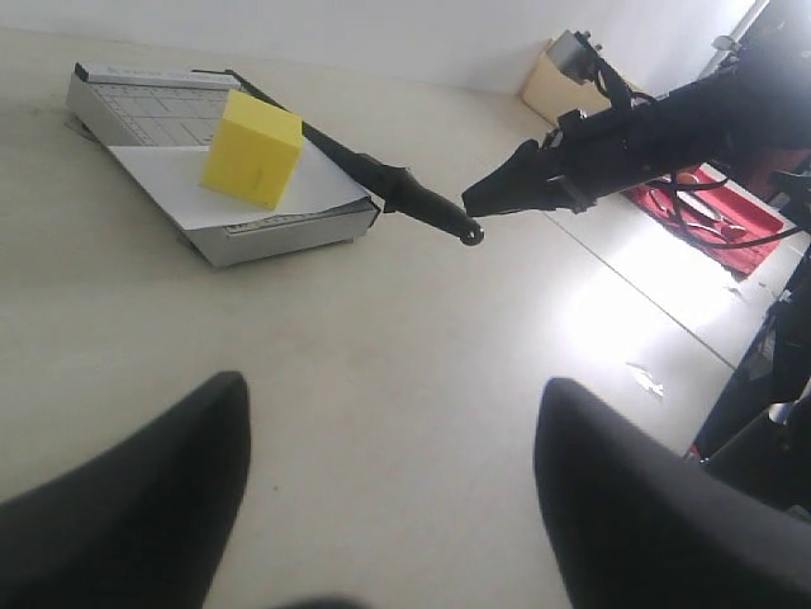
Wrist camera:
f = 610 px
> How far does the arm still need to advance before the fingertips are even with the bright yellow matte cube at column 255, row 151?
approx. 35.8 cm
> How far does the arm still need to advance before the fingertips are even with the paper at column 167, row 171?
approx. 36.3 cm
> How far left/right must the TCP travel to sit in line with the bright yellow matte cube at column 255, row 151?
10.0 cm to the left
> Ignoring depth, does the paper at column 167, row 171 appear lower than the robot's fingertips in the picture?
no
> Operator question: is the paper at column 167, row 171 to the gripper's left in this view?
yes
